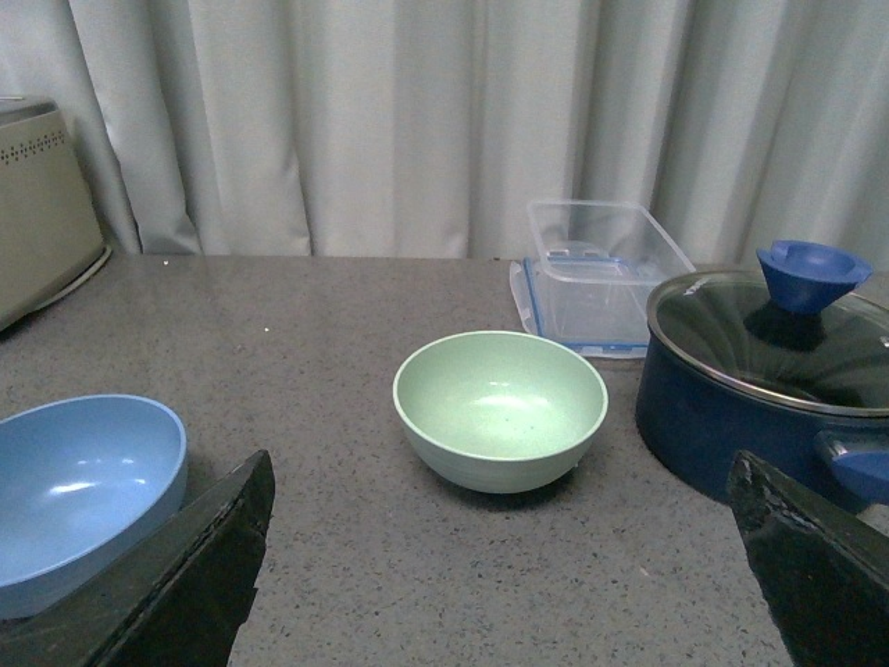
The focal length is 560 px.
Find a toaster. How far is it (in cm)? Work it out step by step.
Location: (53, 246)
Edge pixels: (54, 104), (54, 299)
Apparent span = 299 - 104 = 195 px
Physical span ≈ 20.5 cm
Distance = focal length × physical span / apparent span = 560 × 20.5 / 195 = 58.9 cm
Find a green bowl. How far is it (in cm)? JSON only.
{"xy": [502, 409], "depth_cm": 41.7}
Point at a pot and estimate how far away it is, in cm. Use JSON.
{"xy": [803, 410], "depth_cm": 29.1}
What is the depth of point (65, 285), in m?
0.61
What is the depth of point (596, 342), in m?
0.50
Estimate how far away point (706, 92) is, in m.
0.62
